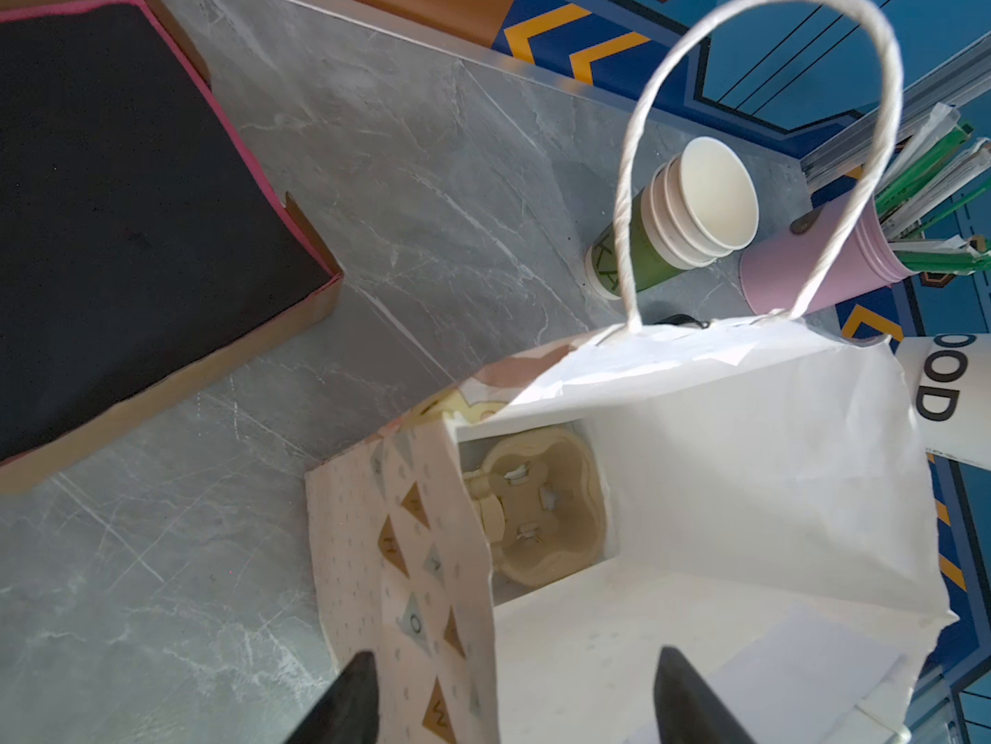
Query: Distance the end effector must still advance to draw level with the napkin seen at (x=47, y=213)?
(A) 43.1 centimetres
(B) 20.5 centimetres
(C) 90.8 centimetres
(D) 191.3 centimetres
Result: (B)
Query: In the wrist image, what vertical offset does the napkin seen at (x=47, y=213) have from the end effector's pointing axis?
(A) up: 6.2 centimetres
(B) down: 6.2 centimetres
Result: (A)
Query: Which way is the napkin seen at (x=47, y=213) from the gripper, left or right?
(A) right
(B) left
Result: (B)
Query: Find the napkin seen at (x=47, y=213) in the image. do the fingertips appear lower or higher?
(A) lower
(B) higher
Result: (A)
